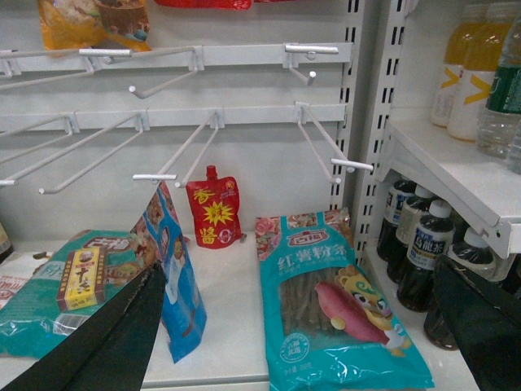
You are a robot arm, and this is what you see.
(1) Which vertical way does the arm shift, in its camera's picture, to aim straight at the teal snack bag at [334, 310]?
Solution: down
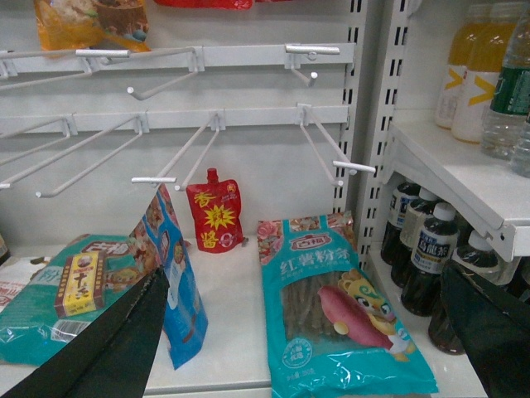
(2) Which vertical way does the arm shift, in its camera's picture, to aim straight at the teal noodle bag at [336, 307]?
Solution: down
